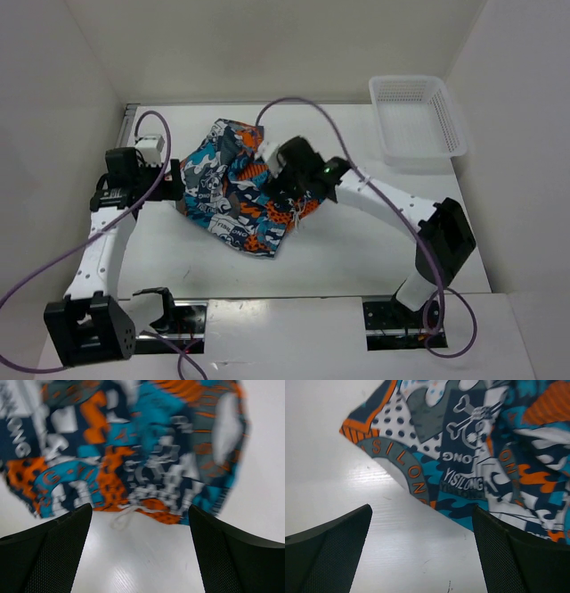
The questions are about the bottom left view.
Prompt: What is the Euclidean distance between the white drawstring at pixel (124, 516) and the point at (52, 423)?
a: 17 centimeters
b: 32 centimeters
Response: a

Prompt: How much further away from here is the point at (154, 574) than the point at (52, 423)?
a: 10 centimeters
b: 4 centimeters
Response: a

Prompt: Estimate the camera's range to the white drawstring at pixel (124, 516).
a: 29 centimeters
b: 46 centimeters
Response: a

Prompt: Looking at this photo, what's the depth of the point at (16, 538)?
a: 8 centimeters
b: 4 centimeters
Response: a

